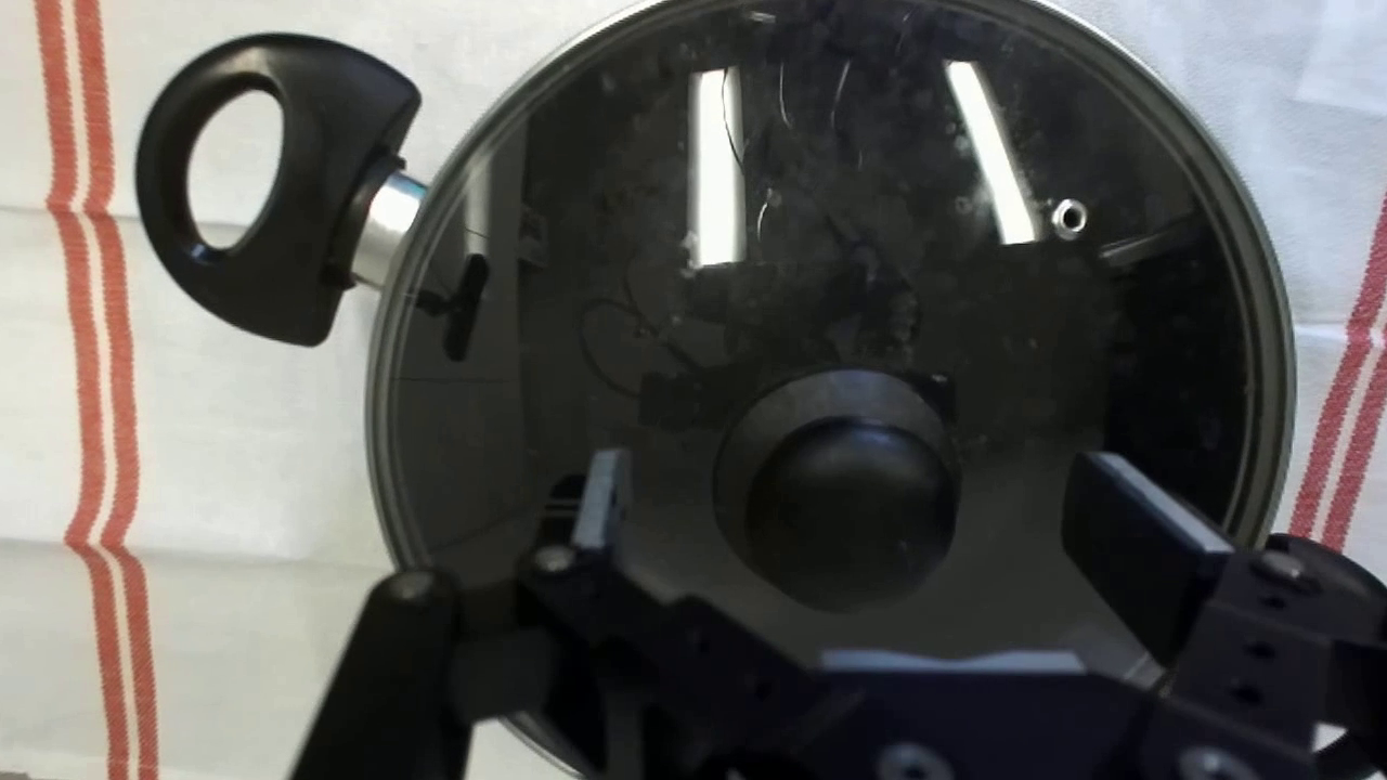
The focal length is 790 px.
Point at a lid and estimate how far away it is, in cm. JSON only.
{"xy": [840, 256], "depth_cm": 19.1}
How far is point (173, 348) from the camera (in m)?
0.33
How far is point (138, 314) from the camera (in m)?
0.32
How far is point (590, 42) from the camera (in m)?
0.19
